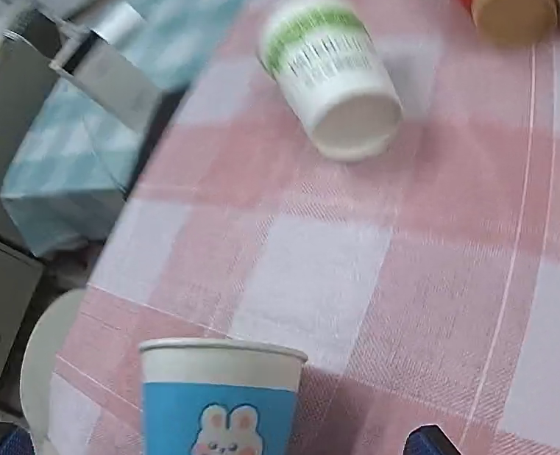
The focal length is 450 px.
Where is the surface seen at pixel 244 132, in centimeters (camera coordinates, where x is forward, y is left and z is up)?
(32.2, 2.4, 6.9)

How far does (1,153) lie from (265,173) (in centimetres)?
87.1

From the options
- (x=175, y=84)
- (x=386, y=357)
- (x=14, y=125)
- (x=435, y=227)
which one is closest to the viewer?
(x=386, y=357)

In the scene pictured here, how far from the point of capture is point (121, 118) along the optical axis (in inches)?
22.37

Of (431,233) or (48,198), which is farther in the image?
(48,198)

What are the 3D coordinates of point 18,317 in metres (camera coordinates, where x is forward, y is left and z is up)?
(0.996, 0.666, -0.212)

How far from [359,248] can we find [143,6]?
0.867 metres

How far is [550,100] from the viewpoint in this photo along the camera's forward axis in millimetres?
215

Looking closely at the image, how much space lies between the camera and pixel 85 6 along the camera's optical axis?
251.6cm

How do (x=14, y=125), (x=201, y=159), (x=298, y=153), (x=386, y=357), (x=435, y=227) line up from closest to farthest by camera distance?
(x=386, y=357) < (x=435, y=227) < (x=298, y=153) < (x=201, y=159) < (x=14, y=125)

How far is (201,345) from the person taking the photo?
15.9cm

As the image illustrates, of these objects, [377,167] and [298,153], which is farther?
[298,153]

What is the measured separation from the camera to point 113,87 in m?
0.540

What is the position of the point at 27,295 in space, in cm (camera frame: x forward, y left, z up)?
(101.4, 64.1, -15.6)

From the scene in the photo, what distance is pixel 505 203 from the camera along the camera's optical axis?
0.202 m

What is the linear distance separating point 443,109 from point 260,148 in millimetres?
124

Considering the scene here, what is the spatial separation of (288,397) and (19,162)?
0.862m

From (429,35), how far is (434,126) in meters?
0.086

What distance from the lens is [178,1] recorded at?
30.22 inches

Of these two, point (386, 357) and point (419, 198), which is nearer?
point (386, 357)

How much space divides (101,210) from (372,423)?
0.574 m

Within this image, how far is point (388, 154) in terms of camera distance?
25.0 centimetres

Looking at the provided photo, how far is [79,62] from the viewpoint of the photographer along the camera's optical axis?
1.630 ft
